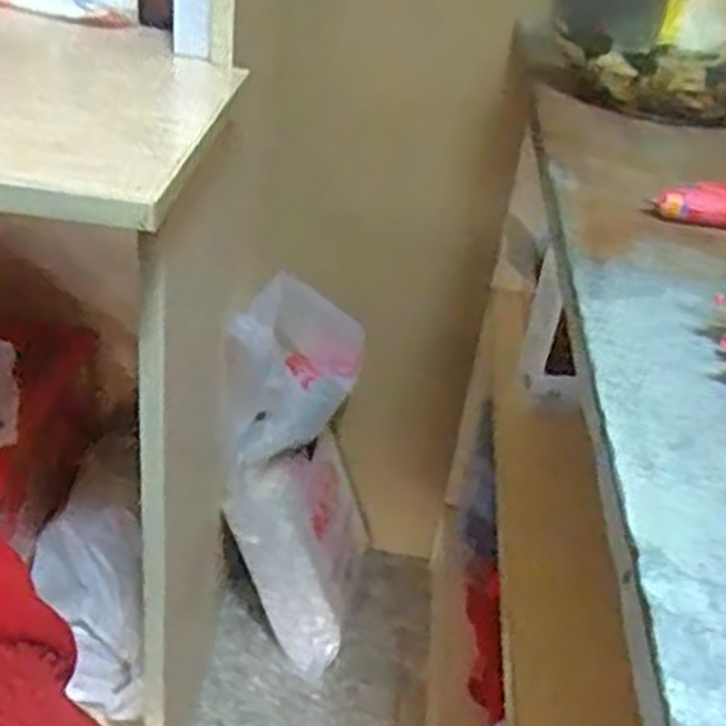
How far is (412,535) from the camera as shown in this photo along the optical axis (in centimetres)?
141.5

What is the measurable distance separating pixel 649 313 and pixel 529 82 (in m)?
0.451

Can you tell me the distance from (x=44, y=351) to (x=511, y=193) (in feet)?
2.274

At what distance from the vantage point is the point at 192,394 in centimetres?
101.0

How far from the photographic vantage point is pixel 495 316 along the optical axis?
1.086 metres

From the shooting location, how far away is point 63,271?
1216 mm

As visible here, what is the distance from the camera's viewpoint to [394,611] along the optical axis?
142.3cm

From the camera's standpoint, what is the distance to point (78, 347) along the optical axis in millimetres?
1298

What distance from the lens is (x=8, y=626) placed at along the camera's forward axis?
1.100 feet

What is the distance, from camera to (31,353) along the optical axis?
1.304 metres

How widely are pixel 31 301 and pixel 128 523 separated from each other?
37.2cm

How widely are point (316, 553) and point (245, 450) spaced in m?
0.179

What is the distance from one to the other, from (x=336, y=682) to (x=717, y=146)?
2.775 feet

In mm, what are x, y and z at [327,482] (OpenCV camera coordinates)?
(-48, 160, 1264)

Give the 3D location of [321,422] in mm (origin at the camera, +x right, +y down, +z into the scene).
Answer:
(-52, 76, 1178)

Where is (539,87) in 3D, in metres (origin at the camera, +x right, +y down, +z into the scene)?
(0.158, -0.245, 0.869)

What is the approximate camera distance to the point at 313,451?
3.941ft
